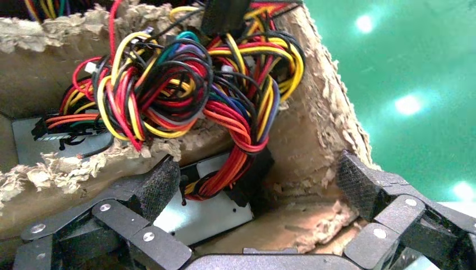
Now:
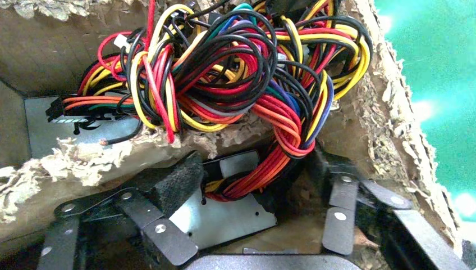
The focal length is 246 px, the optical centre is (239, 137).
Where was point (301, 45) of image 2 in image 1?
[242, 58]
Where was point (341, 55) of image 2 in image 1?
[283, 62]
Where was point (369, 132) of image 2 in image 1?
[317, 125]
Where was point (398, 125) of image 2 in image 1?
[338, 117]
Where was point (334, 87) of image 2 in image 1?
[281, 90]
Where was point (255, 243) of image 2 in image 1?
[233, 236]
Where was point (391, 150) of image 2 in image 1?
[336, 139]
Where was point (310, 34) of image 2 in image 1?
[250, 47]
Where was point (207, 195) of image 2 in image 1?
[186, 196]
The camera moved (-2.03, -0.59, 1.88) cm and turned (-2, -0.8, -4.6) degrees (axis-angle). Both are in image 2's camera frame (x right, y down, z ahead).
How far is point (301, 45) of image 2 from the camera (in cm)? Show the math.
In image 1: (242, 58)
Lens distortion: small
With the camera's turn undone = (242, 58) rotated by (2, 0.8, 4.6) degrees = (252, 49)
Disparity in x = 252 - 301 = -49 px
Pixels from centre = 252 - 239 = 13 px
Depth = (focal length * move right - pixels from centre * move ahead) / disparity = (246 * (-2.03) - 13 * 1.88) / (-49) = (-499.38 - 24.44) / (-49) = -523.82 / (-49) = 10.7 cm
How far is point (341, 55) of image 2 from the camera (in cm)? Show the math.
In image 1: (283, 62)
Lens distortion: small
With the camera's turn undone = (283, 62) rotated by (2, 0.8, 4.6) degrees = (293, 56)
Disparity in x = 293 - 341 = -48 px
Pixels from centre = 293 - 239 = 54 px
Depth = (focal length * move right - pixels from centre * move ahead) / disparity = (246 * (-2.03) - 54 * 1.88) / (-48) = (-499.38 - 101.52) / (-48) = -600.9 / (-48) = 12.5 cm
